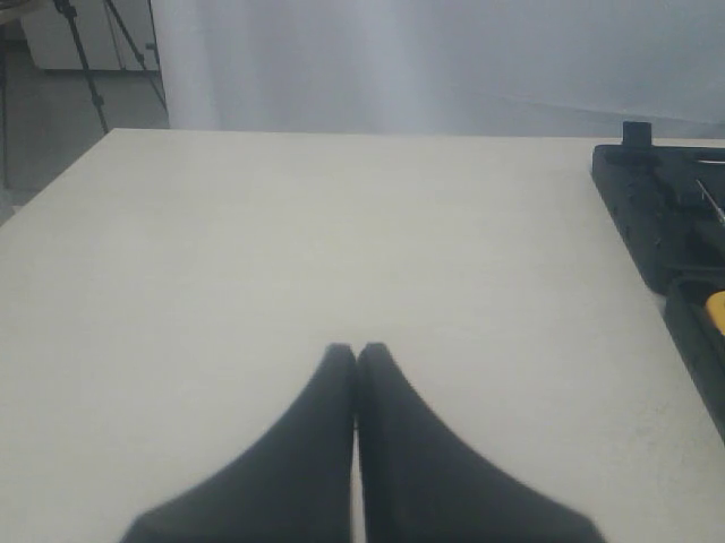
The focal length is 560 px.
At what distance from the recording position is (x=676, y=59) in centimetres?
81.6

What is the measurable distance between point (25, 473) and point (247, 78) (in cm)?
67.9

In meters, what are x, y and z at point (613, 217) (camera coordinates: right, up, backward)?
(0.222, 0.025, -0.494)

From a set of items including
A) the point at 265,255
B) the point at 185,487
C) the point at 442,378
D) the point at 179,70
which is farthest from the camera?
the point at 179,70

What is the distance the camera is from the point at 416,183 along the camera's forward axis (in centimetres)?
57.0

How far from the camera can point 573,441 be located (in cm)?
30.9

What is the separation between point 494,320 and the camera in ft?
1.288

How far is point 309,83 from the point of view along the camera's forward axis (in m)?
0.867

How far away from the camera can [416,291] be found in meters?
0.423

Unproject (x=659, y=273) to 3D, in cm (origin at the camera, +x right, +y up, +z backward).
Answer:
(21.1, -1.9, -39.7)

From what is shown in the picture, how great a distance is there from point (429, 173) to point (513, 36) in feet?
1.183

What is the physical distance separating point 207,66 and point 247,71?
5.9 cm

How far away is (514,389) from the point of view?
340mm

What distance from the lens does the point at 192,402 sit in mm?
340

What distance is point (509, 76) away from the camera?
0.850 metres

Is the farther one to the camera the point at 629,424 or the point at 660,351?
the point at 660,351

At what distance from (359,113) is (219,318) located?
0.560 meters

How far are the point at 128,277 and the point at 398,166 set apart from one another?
0.978ft

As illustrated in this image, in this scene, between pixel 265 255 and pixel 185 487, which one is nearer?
pixel 185 487

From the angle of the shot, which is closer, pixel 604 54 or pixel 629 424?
pixel 629 424

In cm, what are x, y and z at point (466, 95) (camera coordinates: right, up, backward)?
(16.4, 23.4, -86.6)

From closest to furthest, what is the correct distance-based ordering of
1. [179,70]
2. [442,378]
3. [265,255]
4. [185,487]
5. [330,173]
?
1. [185,487]
2. [442,378]
3. [265,255]
4. [330,173]
5. [179,70]

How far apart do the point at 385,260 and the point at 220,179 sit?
9.04 inches
